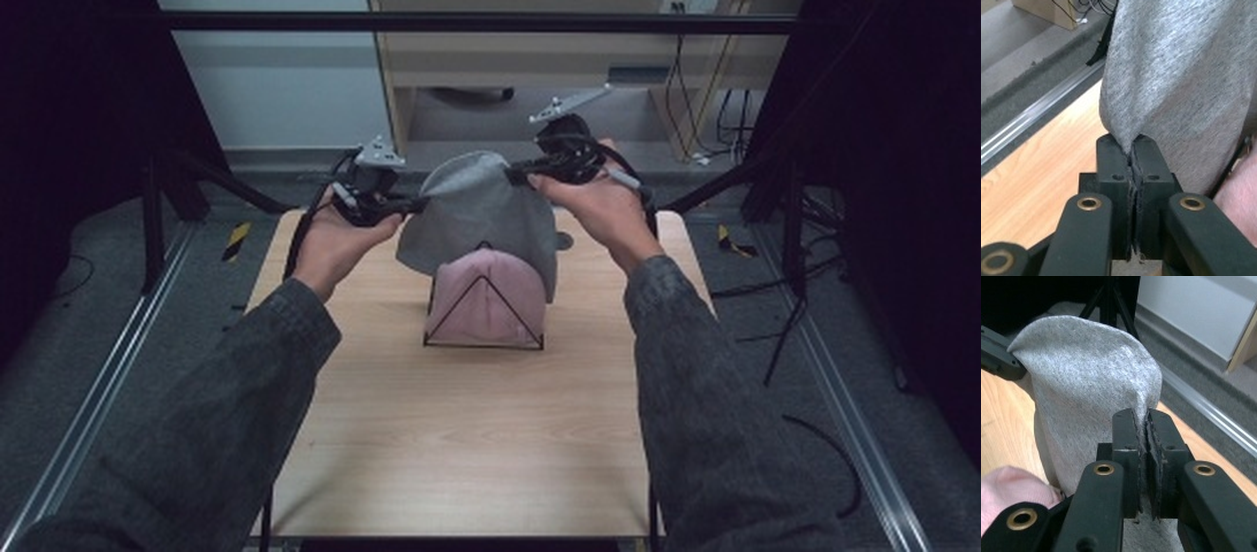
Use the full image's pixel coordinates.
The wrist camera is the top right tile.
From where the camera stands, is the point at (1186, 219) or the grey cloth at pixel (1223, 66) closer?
point at (1186, 219)
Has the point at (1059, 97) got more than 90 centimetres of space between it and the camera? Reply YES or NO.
YES
